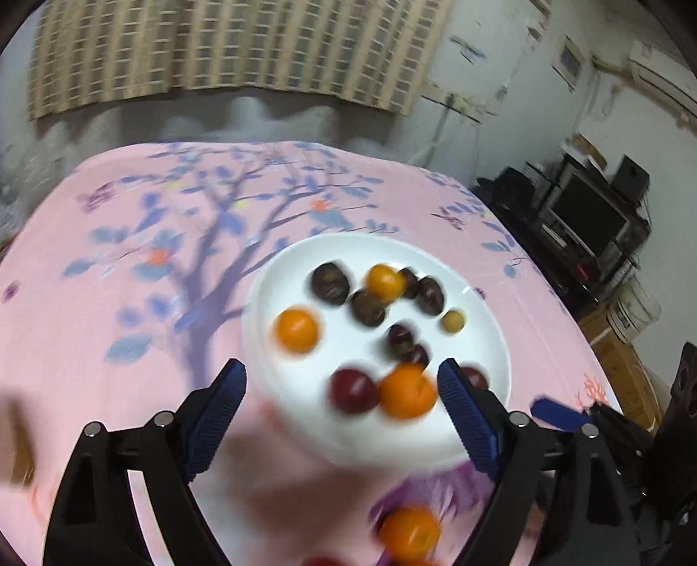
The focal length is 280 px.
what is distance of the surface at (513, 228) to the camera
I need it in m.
about 1.036 meters

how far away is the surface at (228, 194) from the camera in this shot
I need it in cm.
about 34.9 centimeters

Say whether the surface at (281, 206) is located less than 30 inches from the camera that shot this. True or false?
true

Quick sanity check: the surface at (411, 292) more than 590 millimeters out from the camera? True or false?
false

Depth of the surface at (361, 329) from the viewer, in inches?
about 10.3 inches

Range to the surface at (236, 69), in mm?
about 571 millimeters

